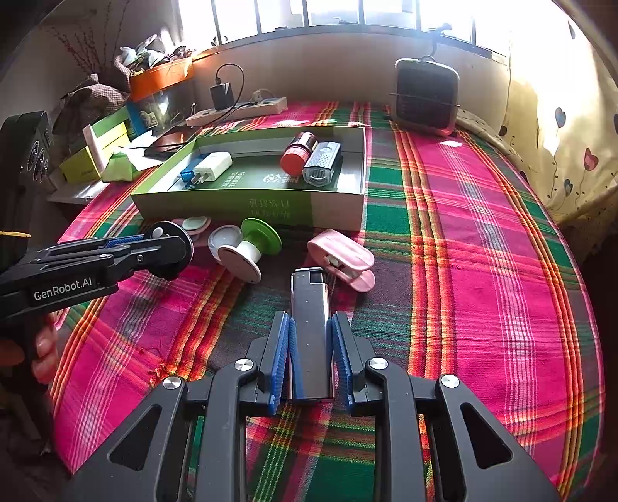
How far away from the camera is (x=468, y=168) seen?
0.817ft

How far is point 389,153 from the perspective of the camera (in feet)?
0.90

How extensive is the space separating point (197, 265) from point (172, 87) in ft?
2.19

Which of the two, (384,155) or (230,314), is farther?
(384,155)

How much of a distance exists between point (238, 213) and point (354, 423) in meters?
0.17

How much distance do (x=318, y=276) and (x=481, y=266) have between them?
129mm

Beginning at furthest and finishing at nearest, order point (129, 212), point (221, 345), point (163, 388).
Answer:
point (129, 212) → point (221, 345) → point (163, 388)

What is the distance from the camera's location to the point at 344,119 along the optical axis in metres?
0.38

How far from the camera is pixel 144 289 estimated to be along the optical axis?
0.531 ft

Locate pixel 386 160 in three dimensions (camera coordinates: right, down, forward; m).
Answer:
(0.095, -0.120, 0.260)

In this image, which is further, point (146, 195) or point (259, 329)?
point (146, 195)

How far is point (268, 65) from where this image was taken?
47.8 cm

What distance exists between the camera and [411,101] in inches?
11.74

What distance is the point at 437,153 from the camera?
27.6 centimetres

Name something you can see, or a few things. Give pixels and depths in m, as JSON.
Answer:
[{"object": "slim black rectangular lighter", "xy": [310, 309], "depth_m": 0.123}]

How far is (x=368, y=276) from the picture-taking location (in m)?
0.14

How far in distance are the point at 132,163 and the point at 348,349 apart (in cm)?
40.5

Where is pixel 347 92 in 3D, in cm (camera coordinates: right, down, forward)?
(9.9, -41.9, 48.3)
